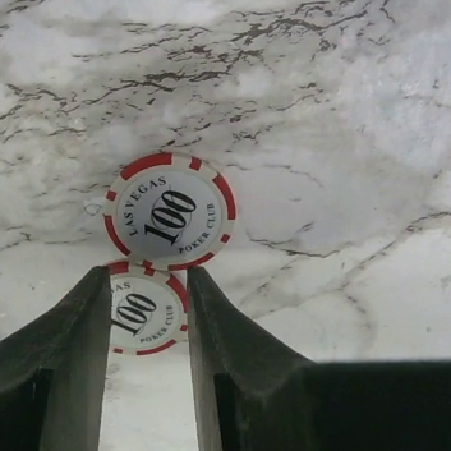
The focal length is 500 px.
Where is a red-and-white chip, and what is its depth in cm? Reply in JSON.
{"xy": [170, 212], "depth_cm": 15.5}
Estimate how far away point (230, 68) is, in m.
0.13
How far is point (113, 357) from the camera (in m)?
0.19
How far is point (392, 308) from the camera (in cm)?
17.3
